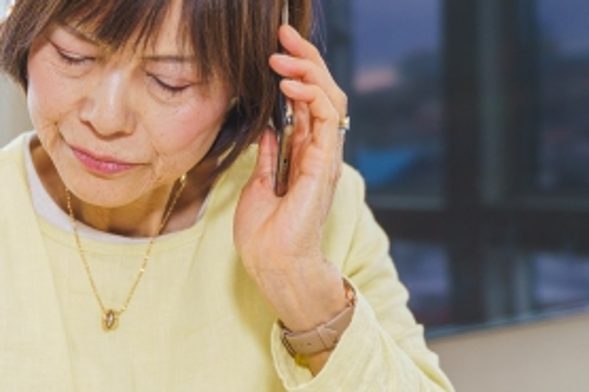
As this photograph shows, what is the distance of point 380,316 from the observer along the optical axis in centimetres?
117

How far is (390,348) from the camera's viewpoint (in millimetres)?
1032

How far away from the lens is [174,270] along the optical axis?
1207mm

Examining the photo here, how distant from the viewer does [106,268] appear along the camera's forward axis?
3.86 ft

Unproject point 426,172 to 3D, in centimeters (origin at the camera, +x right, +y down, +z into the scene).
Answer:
(30, -5, 273)

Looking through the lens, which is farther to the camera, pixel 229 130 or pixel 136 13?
pixel 229 130

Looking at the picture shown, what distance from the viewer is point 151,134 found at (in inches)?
40.7

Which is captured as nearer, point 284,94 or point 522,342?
point 284,94

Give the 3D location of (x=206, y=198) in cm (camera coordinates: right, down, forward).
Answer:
(-10, 0, 126)

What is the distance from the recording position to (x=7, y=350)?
1103mm

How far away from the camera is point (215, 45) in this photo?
1.02 meters

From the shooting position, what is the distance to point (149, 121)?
1.03 m

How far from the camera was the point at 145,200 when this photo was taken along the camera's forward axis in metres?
1.24

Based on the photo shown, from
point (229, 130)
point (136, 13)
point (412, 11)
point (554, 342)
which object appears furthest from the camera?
point (554, 342)

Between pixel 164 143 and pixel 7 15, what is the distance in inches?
7.3

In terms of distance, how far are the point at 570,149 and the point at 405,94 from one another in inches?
22.8

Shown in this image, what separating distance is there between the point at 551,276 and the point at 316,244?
2.00 meters

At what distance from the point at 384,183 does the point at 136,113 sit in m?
1.67

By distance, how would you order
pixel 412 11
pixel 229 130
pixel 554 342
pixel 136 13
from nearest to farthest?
pixel 136 13 < pixel 229 130 < pixel 412 11 < pixel 554 342

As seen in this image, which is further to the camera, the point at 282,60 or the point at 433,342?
the point at 433,342

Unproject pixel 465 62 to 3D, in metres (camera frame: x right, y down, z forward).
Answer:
(0.40, -0.32, 2.82)

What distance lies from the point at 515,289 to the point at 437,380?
1.78m

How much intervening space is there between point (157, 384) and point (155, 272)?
11 centimetres
